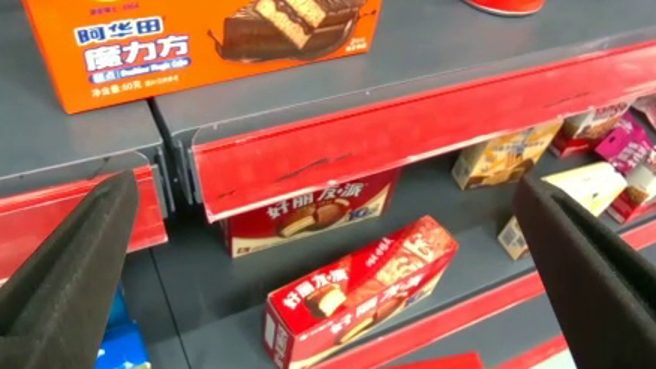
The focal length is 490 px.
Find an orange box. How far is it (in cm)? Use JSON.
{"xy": [199, 9], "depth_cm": 23.0}
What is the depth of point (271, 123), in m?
0.26
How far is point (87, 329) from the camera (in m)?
0.09
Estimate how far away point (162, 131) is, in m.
0.24
